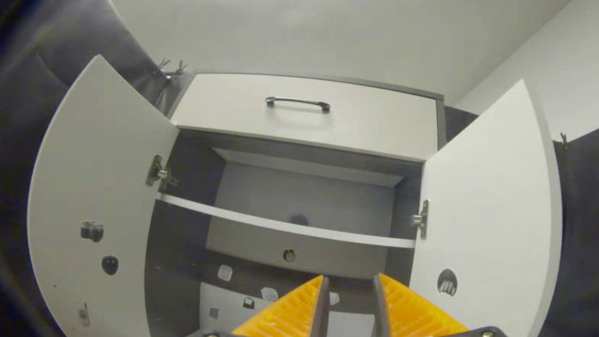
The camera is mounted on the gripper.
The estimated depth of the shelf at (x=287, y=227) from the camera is 37 cm.
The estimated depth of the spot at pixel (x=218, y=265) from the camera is 61 cm.
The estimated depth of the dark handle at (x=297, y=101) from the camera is 40 cm.
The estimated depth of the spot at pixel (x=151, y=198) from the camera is 39 cm.
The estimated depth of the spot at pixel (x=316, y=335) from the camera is 8 cm.
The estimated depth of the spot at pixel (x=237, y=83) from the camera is 45 cm.
